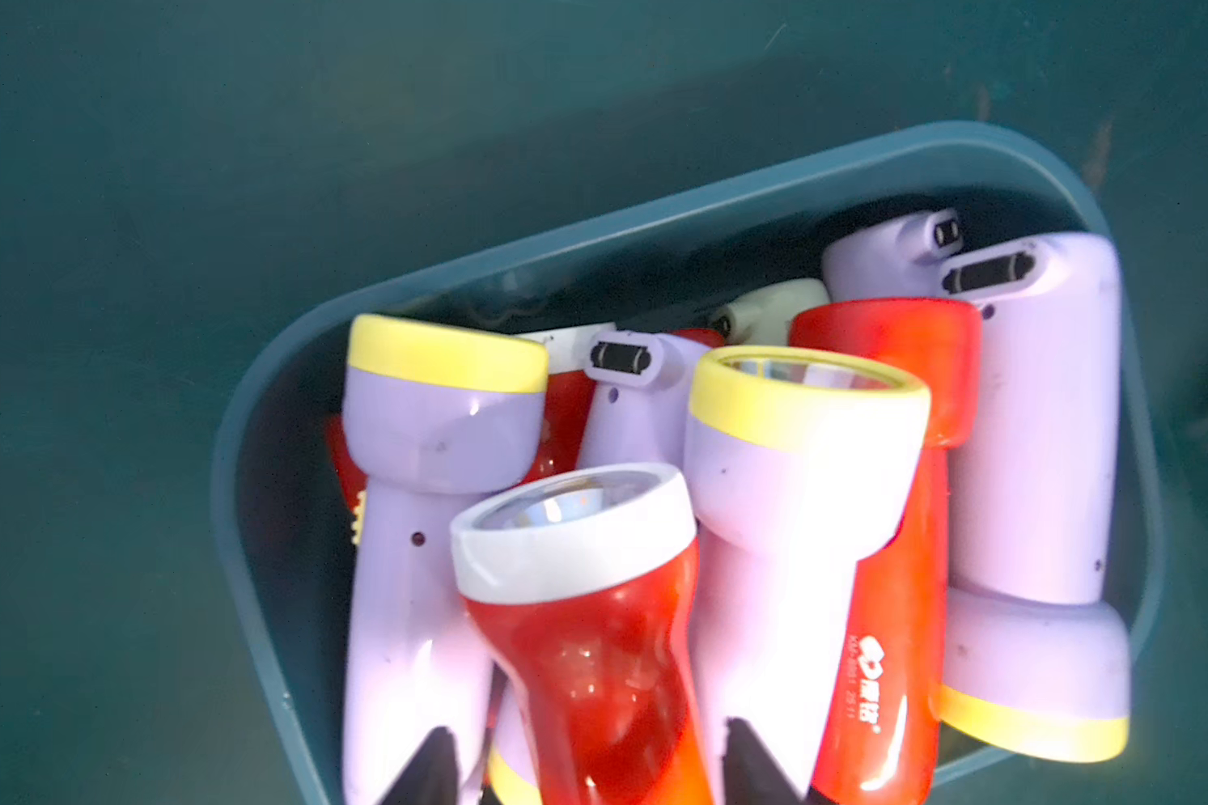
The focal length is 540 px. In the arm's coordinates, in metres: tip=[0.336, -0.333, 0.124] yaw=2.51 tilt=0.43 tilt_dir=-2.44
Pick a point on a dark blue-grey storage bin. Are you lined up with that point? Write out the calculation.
Dark blue-grey storage bin: at (550, 278)
Where the gripper would land: (590, 711)
Error right in the picture ≈ -0.005 m
Error up in the picture ≈ 0.079 m
Picture right, in the arm's axes = (cos(yaw), sin(yaw)) = (cos(2.51), sin(2.51)) = (-0.807, 0.590)
Picture up, in the arm's axes = (-sin(yaw), cos(yaw)) = (-0.590, -0.807)
Move = error right · picture right + error up · picture up = -0.005 · (-0.807, 0.590) + 0.079 · (-0.590, -0.807) = (-0.043, -0.067) m
Target = tip + move = (0.336, -0.333) + (-0.043, -0.067) = (0.293, -0.400) m
Distance to move = √((-0.043)² + (-0.067)²) = 0.080 m
Lined up (within 0.02 m)? 0.080 ≥ 0.02, so no
